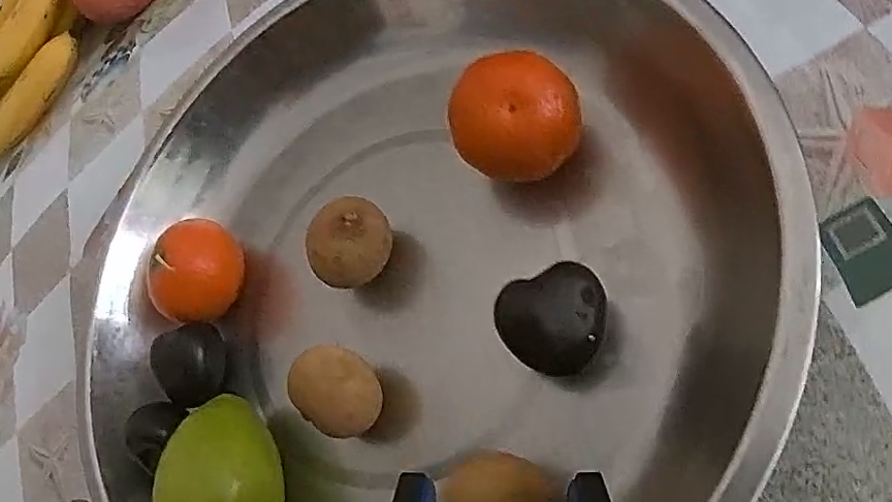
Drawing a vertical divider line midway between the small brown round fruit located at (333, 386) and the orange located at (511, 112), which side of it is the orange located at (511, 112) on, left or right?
Right

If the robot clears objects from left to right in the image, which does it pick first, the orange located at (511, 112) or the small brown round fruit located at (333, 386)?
The small brown round fruit

